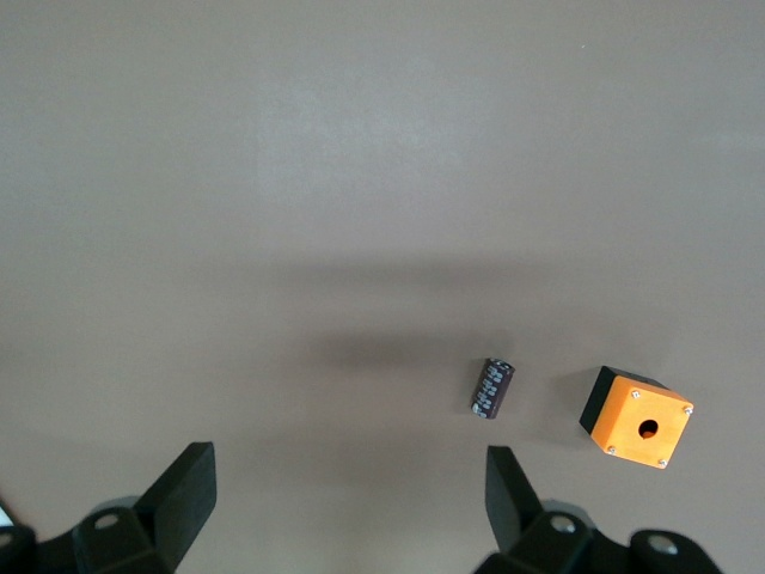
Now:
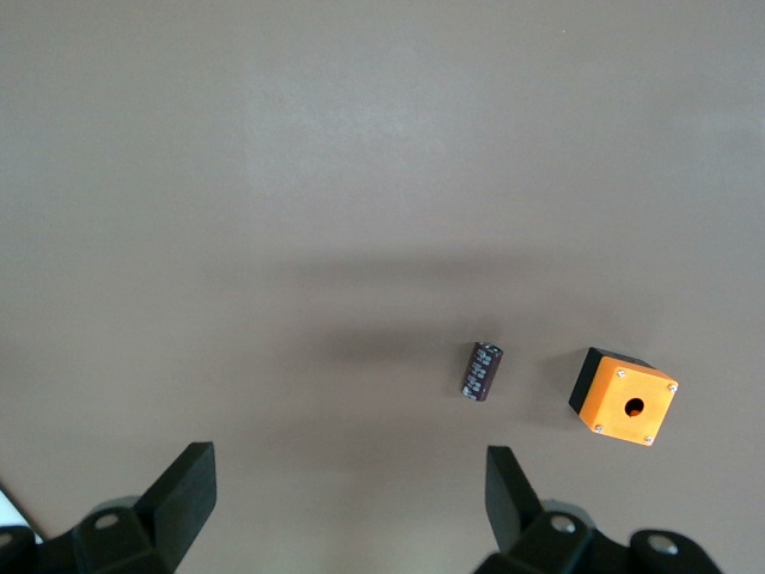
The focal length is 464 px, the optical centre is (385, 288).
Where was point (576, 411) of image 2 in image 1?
[588, 432]
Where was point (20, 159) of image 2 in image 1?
[31, 163]
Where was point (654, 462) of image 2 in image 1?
[668, 485]
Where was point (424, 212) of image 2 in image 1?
[438, 225]
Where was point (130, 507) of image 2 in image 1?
on the gripper
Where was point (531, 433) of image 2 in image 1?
[541, 452]
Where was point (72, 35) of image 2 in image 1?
[88, 40]
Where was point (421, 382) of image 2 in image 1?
[430, 397]
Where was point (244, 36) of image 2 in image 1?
[260, 44]
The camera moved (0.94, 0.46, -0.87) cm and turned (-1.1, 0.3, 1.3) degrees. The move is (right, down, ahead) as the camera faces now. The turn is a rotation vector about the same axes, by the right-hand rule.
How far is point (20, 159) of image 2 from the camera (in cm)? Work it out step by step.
Match in image 1: (31, 163)
Lens distortion: small
Without the rotation = (31, 163) rotated by (1.1, -0.3, -1.3) degrees = (22, 161)
Shift in x = 22 - 20 = 2 px, too small to triangulate
Depth by eye ≈ 48.2 cm
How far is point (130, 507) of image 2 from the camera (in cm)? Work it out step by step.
Match in image 1: it moves with the camera, so can't triangulate
Depth by eye ≈ 11.3 cm
